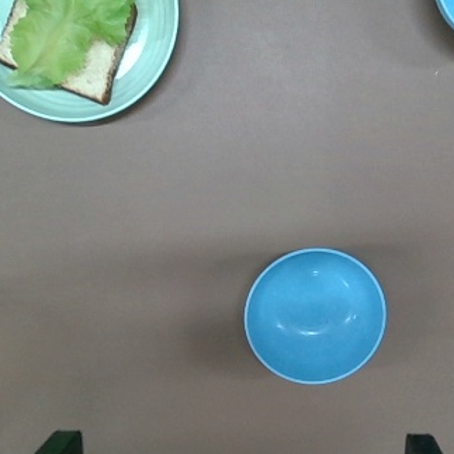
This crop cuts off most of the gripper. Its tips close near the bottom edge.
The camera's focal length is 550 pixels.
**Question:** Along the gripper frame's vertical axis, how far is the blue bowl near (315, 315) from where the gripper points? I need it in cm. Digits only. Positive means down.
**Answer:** 5

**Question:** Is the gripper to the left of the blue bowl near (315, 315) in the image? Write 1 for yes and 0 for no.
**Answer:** 1

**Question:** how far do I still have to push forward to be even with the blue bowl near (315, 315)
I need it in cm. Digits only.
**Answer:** 39

